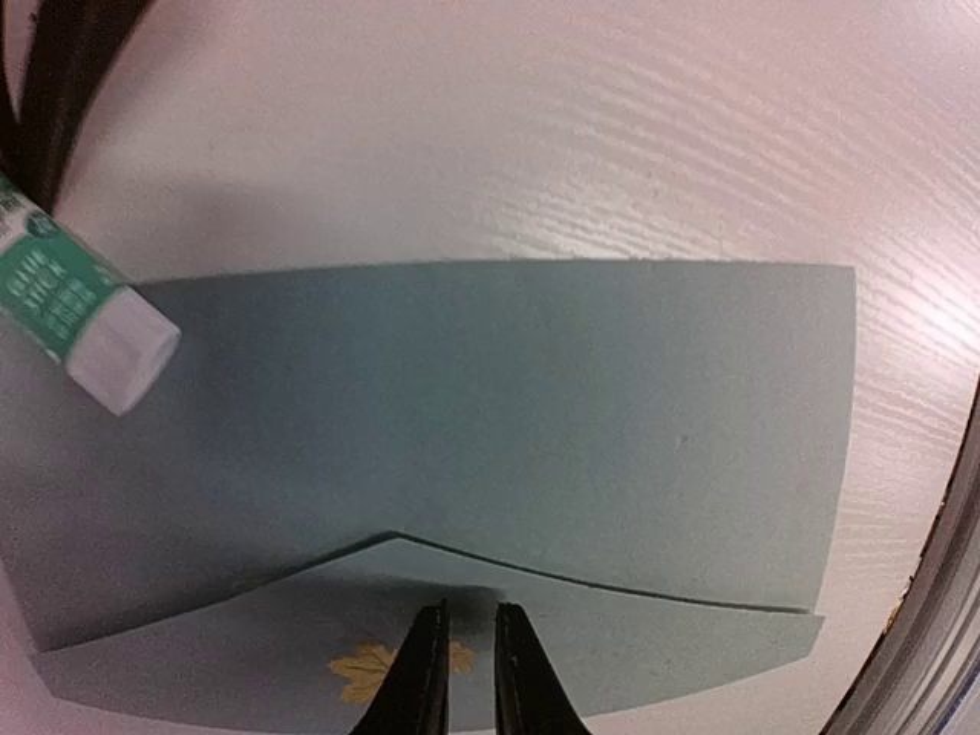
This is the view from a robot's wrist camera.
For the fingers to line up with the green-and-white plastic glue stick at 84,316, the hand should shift 67 millimeters left.
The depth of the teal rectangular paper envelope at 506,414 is 101 millimeters.
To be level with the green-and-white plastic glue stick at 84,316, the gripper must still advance 6 millimeters.
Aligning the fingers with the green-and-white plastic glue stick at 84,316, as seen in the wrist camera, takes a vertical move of 63 millimeters up.
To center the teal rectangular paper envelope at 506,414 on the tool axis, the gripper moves 6 millimeters right and 35 millimeters up.
